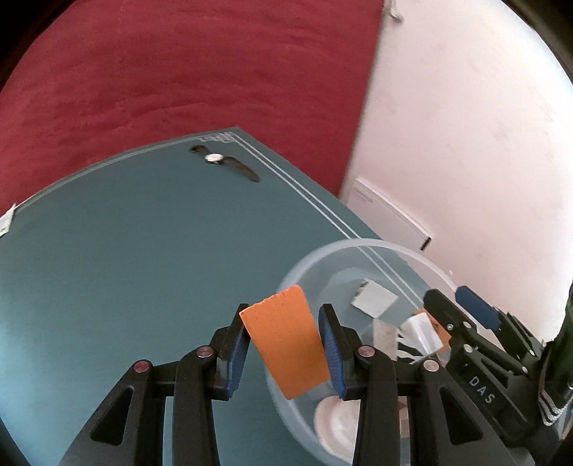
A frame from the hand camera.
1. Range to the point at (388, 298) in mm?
172
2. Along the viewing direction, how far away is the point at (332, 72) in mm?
505
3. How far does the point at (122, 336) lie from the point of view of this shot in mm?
145
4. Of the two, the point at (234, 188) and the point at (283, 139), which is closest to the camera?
point at (234, 188)
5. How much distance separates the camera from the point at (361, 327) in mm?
192
